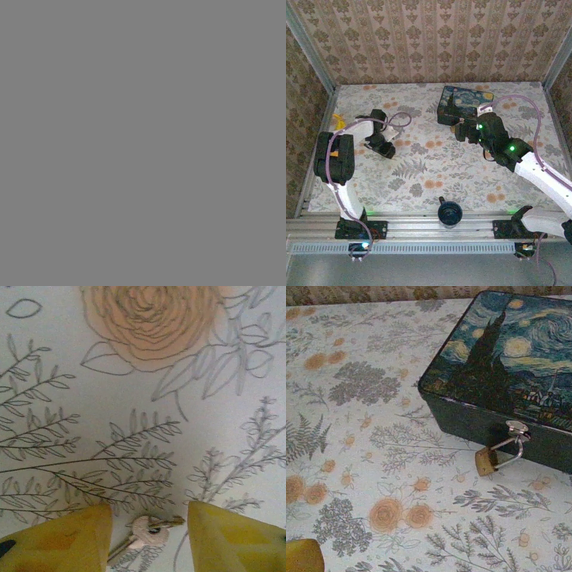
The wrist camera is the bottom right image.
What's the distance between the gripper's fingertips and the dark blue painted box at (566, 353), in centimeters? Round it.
Estimated at 27 cm.
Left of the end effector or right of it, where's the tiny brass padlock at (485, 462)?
Right, I think.
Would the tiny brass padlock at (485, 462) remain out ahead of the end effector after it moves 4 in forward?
Yes.
